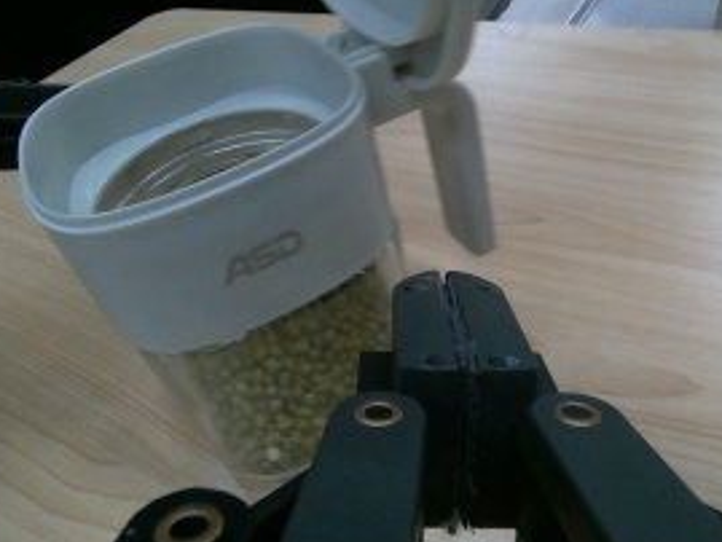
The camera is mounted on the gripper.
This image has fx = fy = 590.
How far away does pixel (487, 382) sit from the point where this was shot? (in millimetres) 78
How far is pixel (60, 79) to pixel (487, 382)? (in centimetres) 48.0
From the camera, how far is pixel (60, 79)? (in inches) 18.1
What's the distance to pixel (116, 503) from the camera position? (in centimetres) 18.4
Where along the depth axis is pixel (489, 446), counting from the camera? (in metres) 0.078
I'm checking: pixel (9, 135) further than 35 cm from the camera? nope
